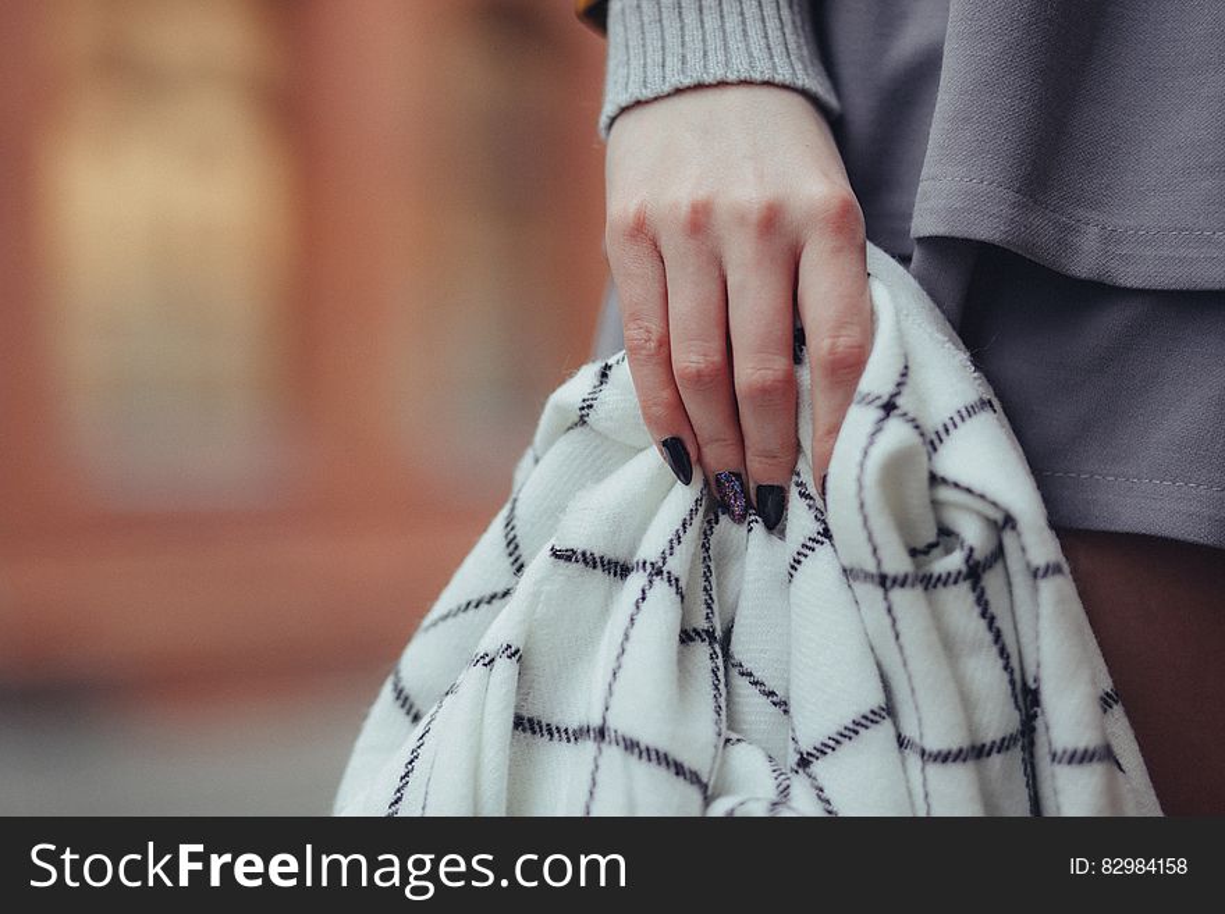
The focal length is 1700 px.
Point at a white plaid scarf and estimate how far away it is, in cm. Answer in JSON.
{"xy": [764, 626], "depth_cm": 62.1}
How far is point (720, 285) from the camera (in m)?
0.610
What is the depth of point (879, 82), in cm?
68.5
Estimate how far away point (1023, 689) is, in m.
0.578
